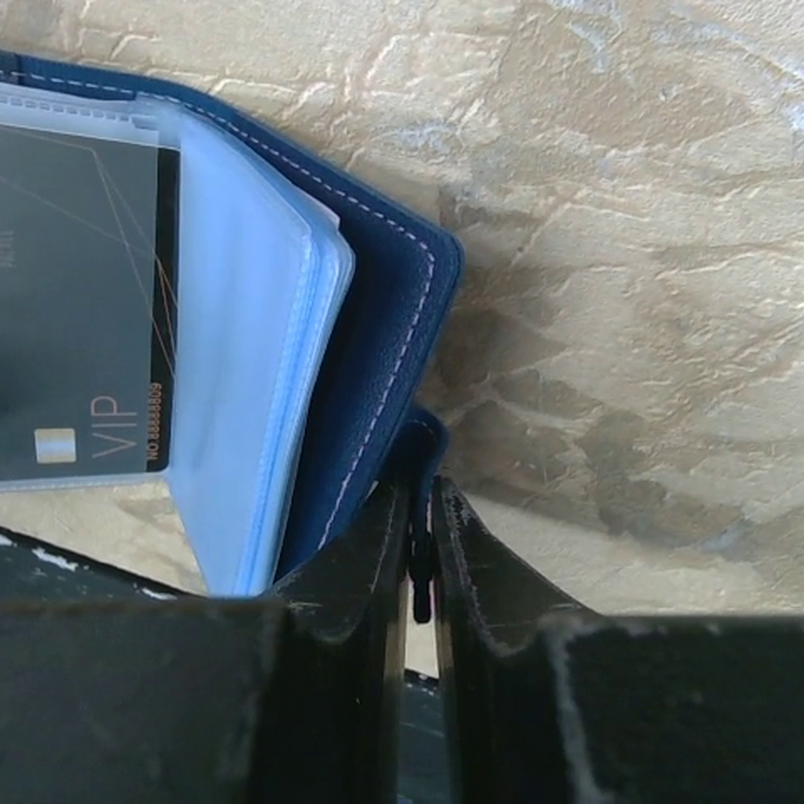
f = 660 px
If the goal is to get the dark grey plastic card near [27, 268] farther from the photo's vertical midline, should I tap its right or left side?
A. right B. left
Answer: A
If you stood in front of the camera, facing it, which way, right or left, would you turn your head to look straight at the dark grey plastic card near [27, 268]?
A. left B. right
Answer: B
